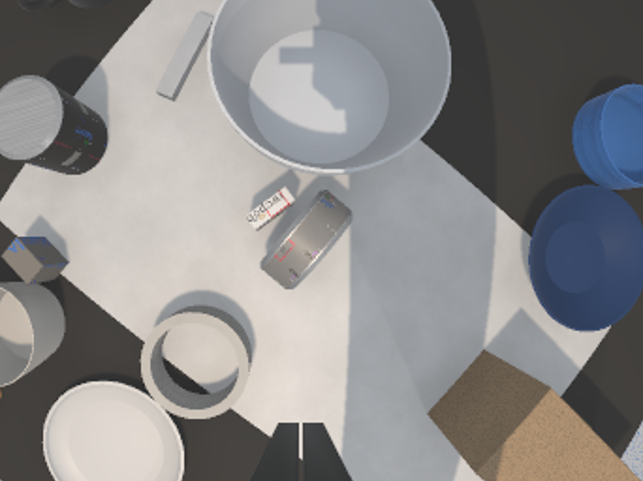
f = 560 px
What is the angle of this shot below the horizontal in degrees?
86

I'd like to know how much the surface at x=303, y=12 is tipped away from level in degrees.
76

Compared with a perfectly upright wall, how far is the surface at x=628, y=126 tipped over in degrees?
90

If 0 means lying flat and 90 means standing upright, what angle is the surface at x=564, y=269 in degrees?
0

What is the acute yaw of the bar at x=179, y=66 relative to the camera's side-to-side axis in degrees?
65

